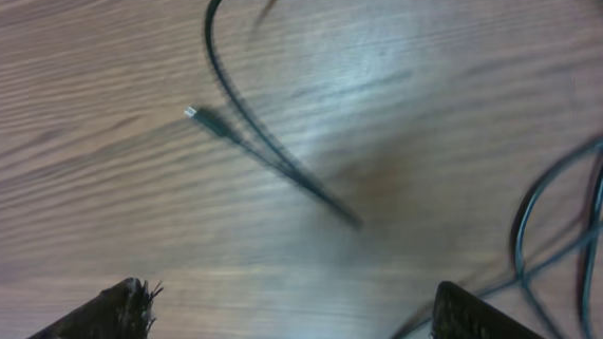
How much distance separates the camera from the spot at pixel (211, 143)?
0.238 m

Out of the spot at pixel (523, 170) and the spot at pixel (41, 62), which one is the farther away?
the spot at pixel (41, 62)

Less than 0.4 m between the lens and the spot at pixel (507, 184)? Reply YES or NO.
YES

